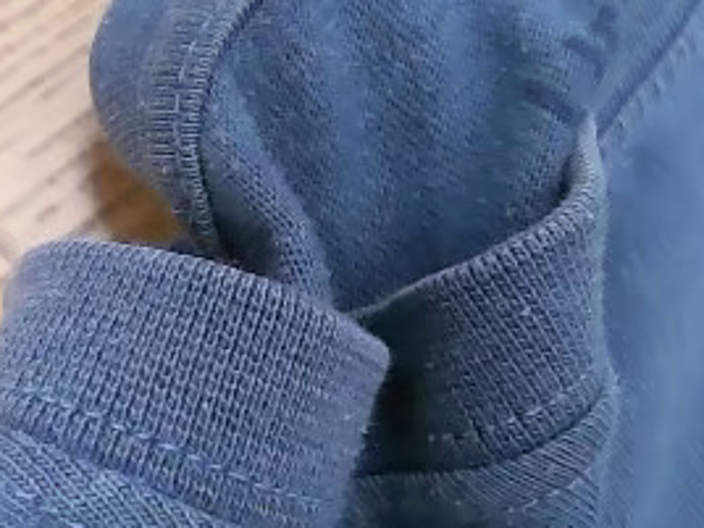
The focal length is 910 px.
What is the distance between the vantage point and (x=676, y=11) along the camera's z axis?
0.370 ft

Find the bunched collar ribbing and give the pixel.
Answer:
(190,440)

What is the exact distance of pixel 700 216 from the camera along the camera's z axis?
0.105 meters

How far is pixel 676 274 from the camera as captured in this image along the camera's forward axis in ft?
0.334

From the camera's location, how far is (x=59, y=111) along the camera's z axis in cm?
9.9

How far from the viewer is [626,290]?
99 mm
